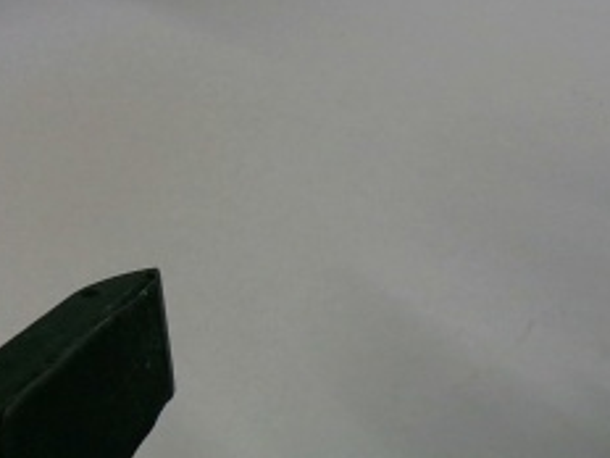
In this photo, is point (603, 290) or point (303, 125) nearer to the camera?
point (603, 290)

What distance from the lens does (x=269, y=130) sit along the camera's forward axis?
216 mm

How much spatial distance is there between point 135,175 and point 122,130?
32 mm

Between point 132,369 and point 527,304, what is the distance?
0.097m

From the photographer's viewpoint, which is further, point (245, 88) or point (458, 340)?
point (245, 88)

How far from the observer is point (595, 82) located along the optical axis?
18.1cm

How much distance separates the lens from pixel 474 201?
0.165 m

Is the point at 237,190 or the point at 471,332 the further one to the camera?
the point at 237,190

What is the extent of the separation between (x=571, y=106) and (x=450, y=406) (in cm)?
10.9

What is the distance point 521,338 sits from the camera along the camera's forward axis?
0.438 feet

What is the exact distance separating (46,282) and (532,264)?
153mm

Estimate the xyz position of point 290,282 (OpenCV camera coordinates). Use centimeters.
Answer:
(-0.4, 1.6, 16.7)

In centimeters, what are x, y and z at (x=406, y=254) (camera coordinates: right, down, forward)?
(2.9, 0.7, 16.1)

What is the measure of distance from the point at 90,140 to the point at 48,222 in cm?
4.3

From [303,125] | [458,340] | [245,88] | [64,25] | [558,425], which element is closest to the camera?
[558,425]

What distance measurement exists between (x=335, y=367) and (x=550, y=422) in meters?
0.054

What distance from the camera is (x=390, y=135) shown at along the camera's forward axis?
19.5cm

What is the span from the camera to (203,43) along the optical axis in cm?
27.1

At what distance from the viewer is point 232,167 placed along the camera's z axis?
20.9 centimetres

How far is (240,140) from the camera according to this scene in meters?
0.218

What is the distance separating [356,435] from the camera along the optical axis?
131 mm

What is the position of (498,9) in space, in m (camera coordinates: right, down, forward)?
(0.078, -0.089, 0.224)

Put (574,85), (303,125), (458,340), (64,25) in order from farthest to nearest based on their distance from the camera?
(64,25) → (303,125) → (574,85) → (458,340)
